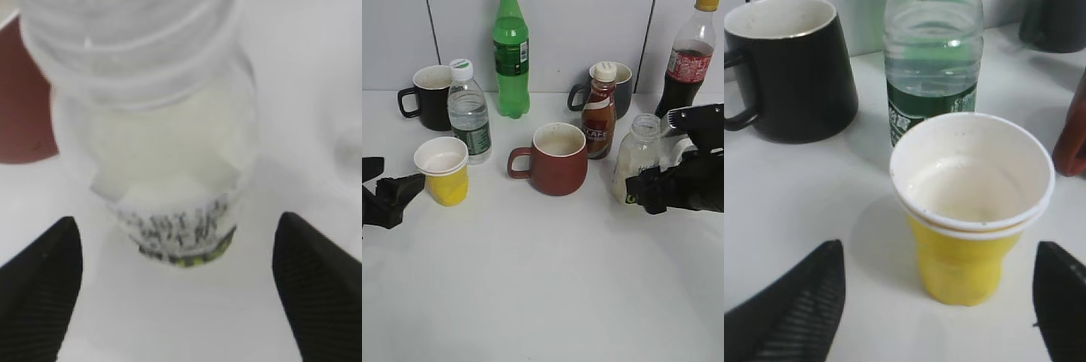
Going 4.2 centimetres along the direction the fingers point: short of the yellow cup at (x=970, y=204) still? -> yes
aligned with the yellow cup at (x=970, y=204) within 0.9 centimetres? -> no
